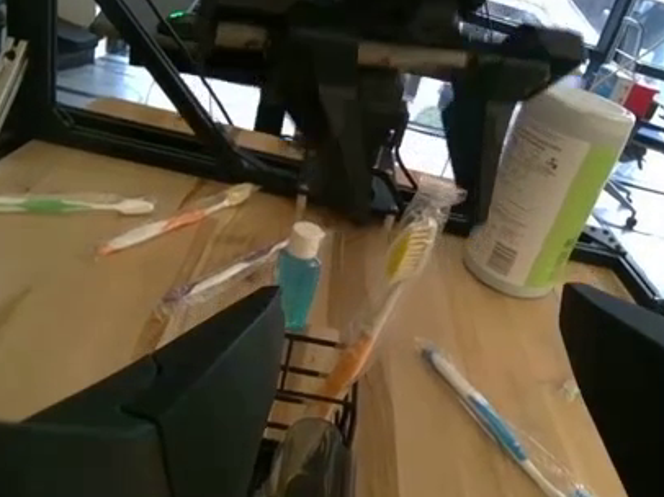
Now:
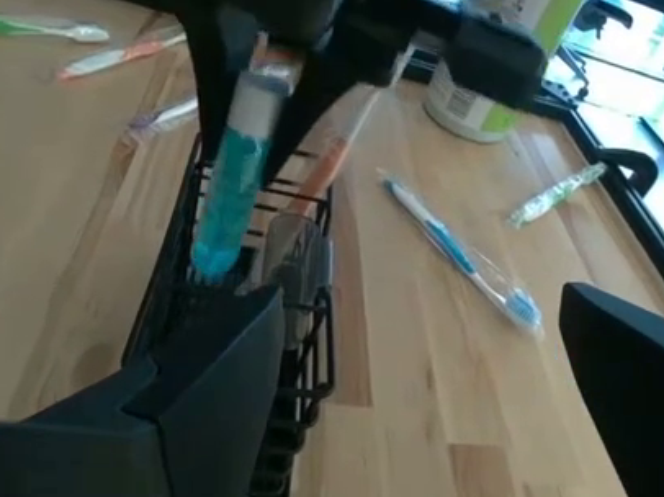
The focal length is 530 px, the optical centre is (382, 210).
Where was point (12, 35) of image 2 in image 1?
[64, 212]
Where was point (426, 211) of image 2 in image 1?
[468, 385]
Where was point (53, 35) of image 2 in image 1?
[102, 210]
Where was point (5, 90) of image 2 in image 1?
[48, 269]
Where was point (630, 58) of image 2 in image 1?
out of view
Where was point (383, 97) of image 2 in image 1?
[421, 254]
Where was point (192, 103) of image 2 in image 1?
[227, 272]
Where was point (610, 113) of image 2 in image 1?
[662, 242]
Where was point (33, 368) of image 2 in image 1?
out of view
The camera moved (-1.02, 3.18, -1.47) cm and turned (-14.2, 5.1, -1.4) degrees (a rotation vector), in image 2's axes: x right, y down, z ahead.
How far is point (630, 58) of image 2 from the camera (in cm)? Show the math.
Match in image 1: out of view, so can't triangulate
Depth: about 368.2 cm
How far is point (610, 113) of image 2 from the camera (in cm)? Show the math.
Match in image 1: (662, 242)
Lens distortion: small
Without the rotation = (662, 242) rotated by (14.2, -5.1, 1.4) degrees = (608, 117)
Parallax in y = 117 - 113 = 4 px, too small to triangulate
Depth: about 355.0 cm
